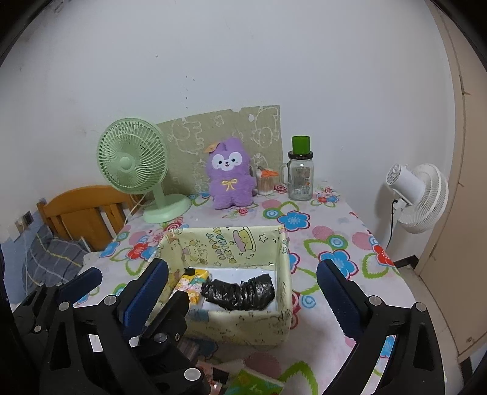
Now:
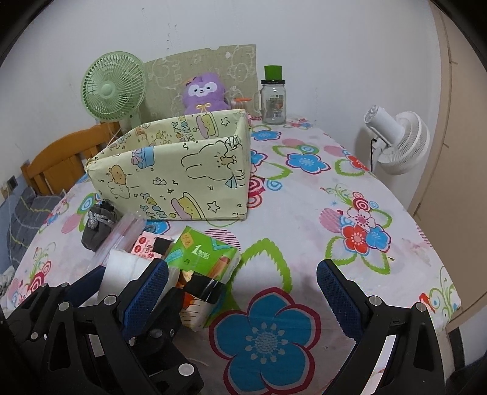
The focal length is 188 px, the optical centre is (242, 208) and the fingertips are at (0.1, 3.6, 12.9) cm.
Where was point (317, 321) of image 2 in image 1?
out of view
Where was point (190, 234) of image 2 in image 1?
[246, 376]
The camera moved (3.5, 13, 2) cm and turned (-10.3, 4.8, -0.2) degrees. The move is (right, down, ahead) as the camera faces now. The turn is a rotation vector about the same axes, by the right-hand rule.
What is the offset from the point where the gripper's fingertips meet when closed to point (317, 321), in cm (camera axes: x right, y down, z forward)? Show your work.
Same point in image 1: out of view, so can't triangulate
Depth by eye ≈ 11.9 cm
Right of the camera ≈ 5.9 cm
Down from the camera ≈ 8.9 cm
Offset = (right, down, depth) - fingertips = (5.9, 8.9, 11.9) - (0.1, 3.6, 12.9) = (5.8, 5.3, -1.0) cm
Between the fingers? no
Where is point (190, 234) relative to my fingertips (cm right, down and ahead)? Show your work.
Same point in image 1: (246, 376)
Lens distortion: too large to triangulate
Depth by eye ≈ 14.8 cm
Right of the camera ≈ -4.3 cm
Down from the camera ≈ 2.1 cm
Offset = (right, down, depth) - fingertips = (-4.3, 2.1, 14.8) - (0.1, 3.6, 12.9) = (-4.4, -1.5, 1.9) cm
Between the fingers? no
